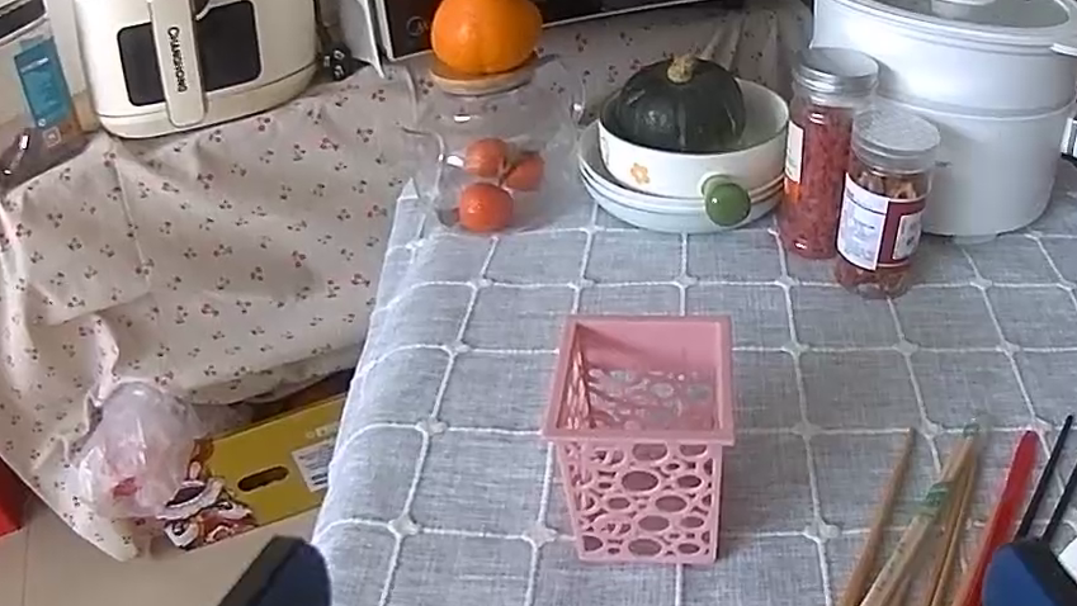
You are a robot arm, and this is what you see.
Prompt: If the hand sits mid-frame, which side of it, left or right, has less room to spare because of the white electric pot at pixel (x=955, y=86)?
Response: Right.

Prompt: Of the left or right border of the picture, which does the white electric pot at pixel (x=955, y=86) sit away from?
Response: Left.

